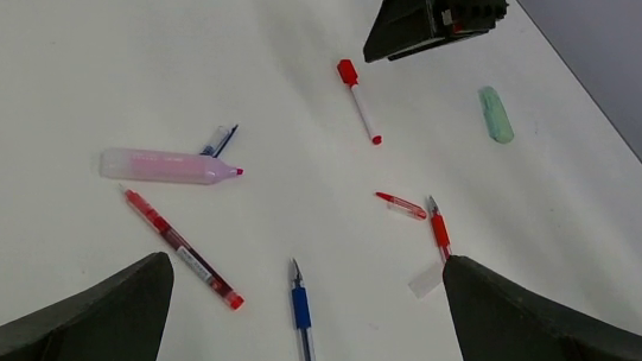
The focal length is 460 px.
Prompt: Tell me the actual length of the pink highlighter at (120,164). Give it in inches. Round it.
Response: 4 in

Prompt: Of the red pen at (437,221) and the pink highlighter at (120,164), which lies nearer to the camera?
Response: The pink highlighter

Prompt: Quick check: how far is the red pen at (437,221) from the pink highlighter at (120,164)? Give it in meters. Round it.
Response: 0.27 m

